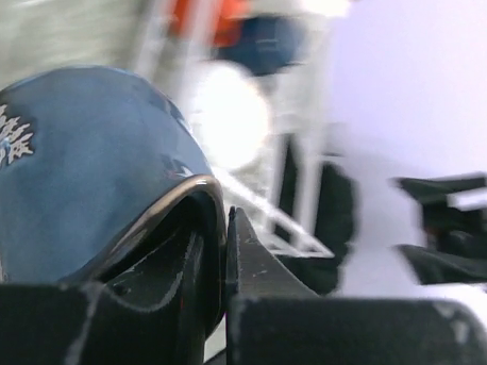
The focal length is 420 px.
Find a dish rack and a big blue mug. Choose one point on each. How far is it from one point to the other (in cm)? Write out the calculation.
Dish rack: at (166, 60), depth ≈ 45.6 cm
Big blue mug: at (272, 39), depth ≈ 41.6 cm
Difference across the image ≈ 11.4 cm
Depth difference = 45.6 − 41.6 = 4.0 cm
Distance = √(difference across the image² + depth difference²) = √(11.4² + 4.0²) = 12.1 cm
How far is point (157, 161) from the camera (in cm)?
12.0
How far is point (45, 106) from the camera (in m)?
0.130
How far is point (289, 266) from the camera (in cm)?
69.1
